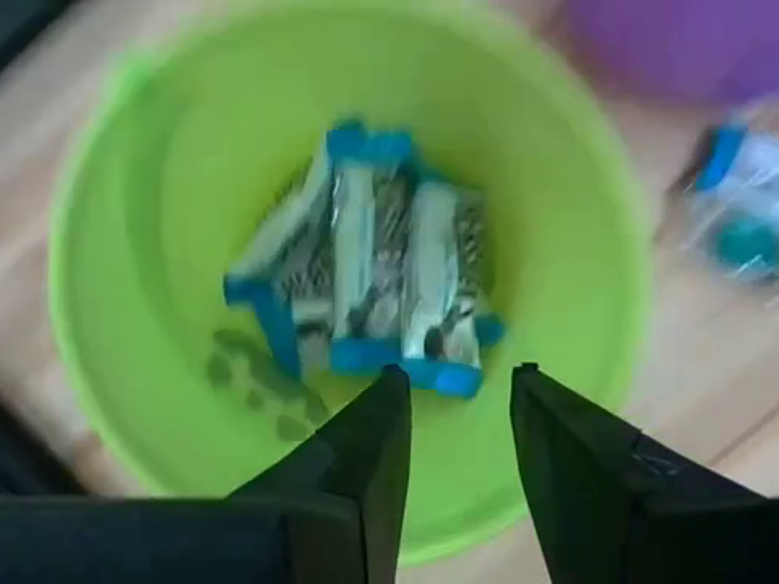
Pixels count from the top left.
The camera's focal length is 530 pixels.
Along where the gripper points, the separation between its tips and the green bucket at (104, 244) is 4.1 cm.
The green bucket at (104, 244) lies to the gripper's left.
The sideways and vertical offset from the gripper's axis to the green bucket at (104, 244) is 9.5 cm left and 2.0 cm up.
